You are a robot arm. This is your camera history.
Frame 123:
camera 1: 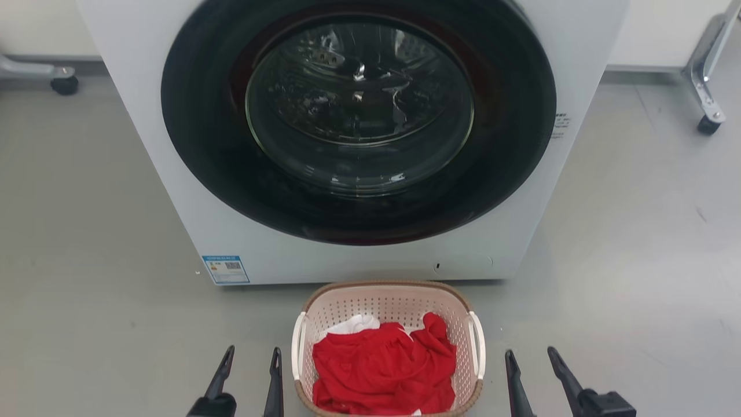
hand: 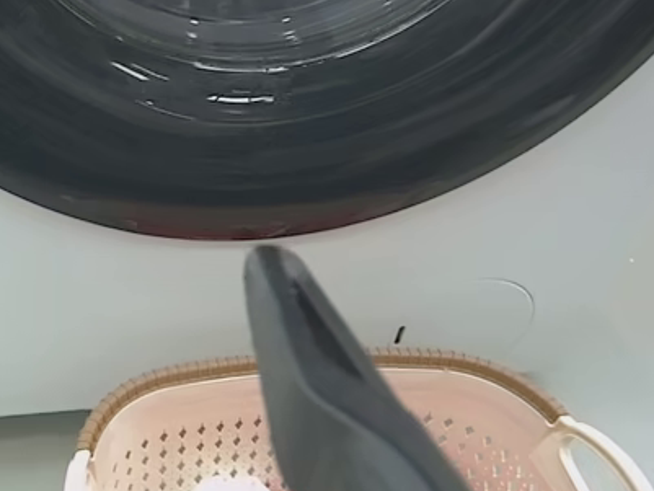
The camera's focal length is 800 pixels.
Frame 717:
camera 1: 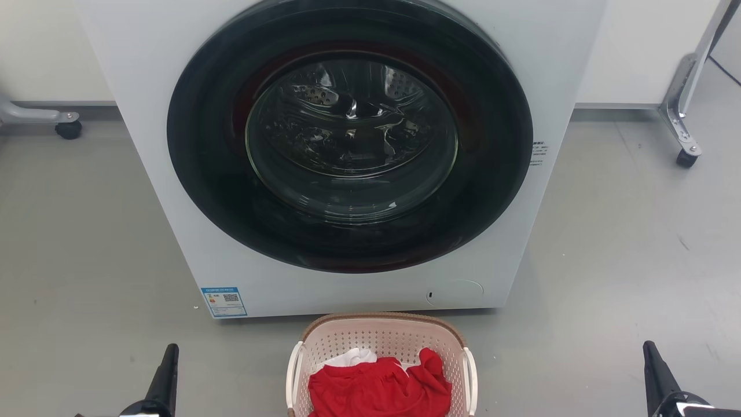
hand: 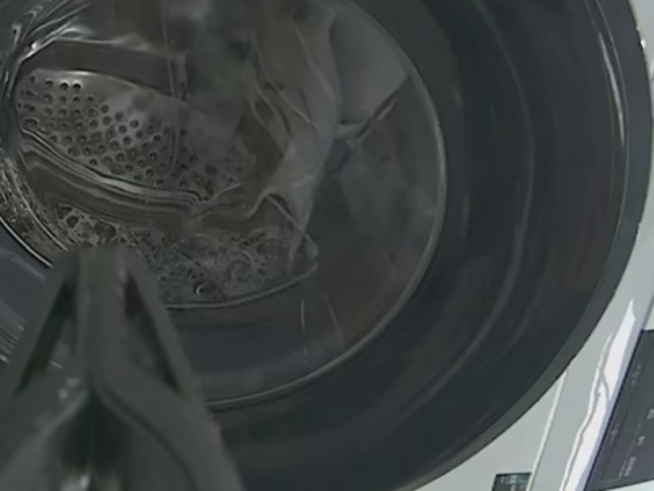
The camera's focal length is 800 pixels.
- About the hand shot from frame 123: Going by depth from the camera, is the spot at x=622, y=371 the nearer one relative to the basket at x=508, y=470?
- No.
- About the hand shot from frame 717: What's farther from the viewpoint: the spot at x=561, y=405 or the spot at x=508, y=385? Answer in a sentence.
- The spot at x=561, y=405 is the more distant one.
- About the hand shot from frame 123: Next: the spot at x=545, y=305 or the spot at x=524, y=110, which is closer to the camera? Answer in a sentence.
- It's the spot at x=524, y=110.
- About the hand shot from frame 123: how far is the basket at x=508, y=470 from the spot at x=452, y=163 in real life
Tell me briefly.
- Best guess: 203 millimetres.
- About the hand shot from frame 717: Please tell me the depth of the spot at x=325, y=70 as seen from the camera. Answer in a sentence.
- I'd estimate 428 millimetres.
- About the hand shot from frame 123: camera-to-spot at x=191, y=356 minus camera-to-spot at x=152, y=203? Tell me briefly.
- Around 148 millimetres, I think.
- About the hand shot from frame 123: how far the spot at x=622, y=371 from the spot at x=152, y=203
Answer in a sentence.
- I get 531 millimetres.
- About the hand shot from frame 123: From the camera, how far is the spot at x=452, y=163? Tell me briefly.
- About 485 millimetres from the camera.
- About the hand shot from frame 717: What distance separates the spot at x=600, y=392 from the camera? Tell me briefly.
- Looks like 588 millimetres.
